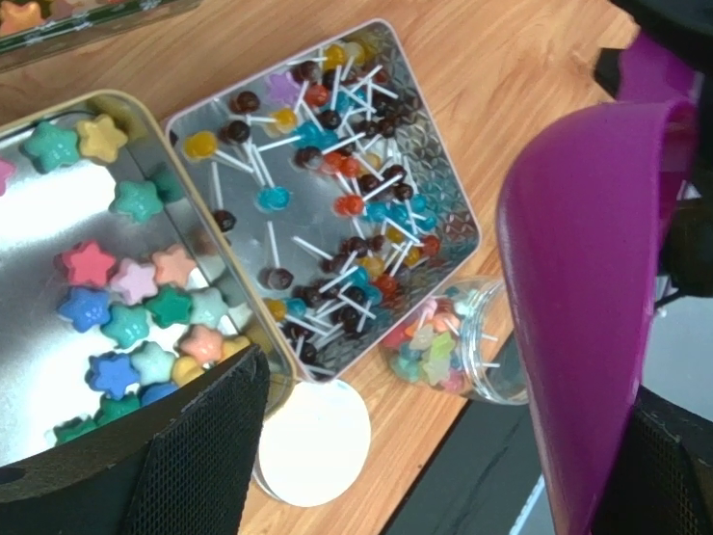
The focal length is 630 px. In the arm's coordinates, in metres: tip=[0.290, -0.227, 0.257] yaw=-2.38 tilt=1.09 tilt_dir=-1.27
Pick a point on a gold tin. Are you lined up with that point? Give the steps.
Gold tin: at (148, 126)
Where the gripper would land if lowered vertically: (130, 328)
Gap right in the image ≈ -0.004 m
Gap up in the image ≈ 0.098 m
Image right, in the arm's axes = (cos(yaw), sin(yaw)) = (cos(-2.38), sin(-2.38)) = (-0.724, -0.690)
Image up, in the arm's axes = (-sin(yaw), cos(yaw)) = (0.690, -0.724)
Move = gap right * image right + gap up * image up = -0.004 * (-0.724, -0.690) + 0.098 * (0.690, -0.724) = (0.071, -0.068) m
Target = tip + move = (0.290, -0.227) + (0.071, -0.068) = (0.361, -0.295) m
Length of the move = sqrt(0.071^2 + (-0.068)^2) = 0.098 m
Lined up (within 0.02 m)? 0.098 >= 0.02, so no
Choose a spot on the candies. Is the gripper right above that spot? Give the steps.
Candies: at (88, 264)
Where the gripper would land if lowered vertically: (130, 328)
Gap right in the image ≈ -0.022 m
Gap up in the image ≈ 0.032 m
Image right, in the arm's axes = (cos(yaw), sin(yaw)) = (cos(-2.38), sin(-2.38)) = (-0.724, -0.690)
Image up, in the arm's axes = (-sin(yaw), cos(yaw)) = (0.690, -0.724)
Move = gap right * image right + gap up * image up = -0.022 * (-0.724, -0.690) + 0.032 * (0.690, -0.724) = (0.038, -0.008) m
Target = tip + move = (0.290, -0.227) + (0.038, -0.008) = (0.328, -0.235) m
Length of the move = sqrt(0.038^2 + (-0.008)^2) = 0.039 m
Lined up (within 0.02 m)? 0.039 >= 0.02, so no
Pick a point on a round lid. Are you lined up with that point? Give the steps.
Round lid: at (313, 441)
Where the gripper would land if lowered vertically: (130, 328)
Gap right in the image ≈ 0.117 m
Gap up in the image ≈ -0.076 m
Image right, in the arm's axes = (cos(yaw), sin(yaw)) = (cos(-2.38), sin(-2.38)) = (-0.724, -0.690)
Image up, in the arm's axes = (-sin(yaw), cos(yaw)) = (0.690, -0.724)
Move = gap right * image right + gap up * image up = 0.117 * (-0.724, -0.690) + (-0.076) * (0.690, -0.724) = (-0.137, -0.026) m
Target = tip + move = (0.290, -0.227) + (-0.137, -0.026) = (0.153, -0.253) m
Length of the move = sqrt((-0.137)^2 + (-0.026)^2) = 0.139 m
Lined up (within 0.02 m)? 0.139 >= 0.02, so no
